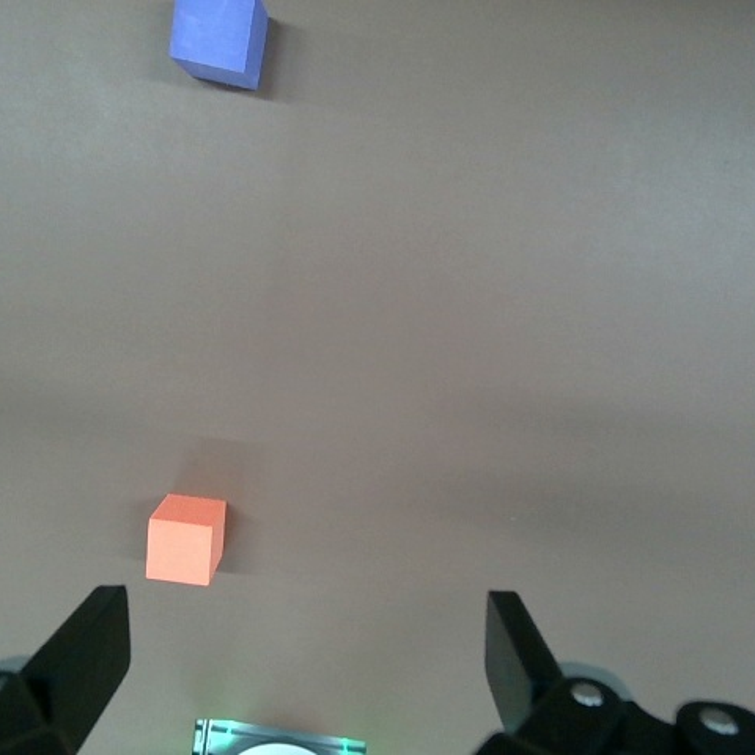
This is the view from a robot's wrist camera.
Prompt: Does the orange block @ (186, 526) have a width larger than 1 in? Return a boolean.
Response: true

Prompt: Depth estimate for the orange block @ (186, 526), please. Use a full sentence.
Response: The orange block @ (186, 526) has a depth from the camera of 22.2 in.

Prompt: How far off is the blue block @ (217, 35) from the orange block @ (186, 526)? Use a full sentence.
Response: The orange block @ (186, 526) and the blue block @ (217, 35) are 16.4 in apart.

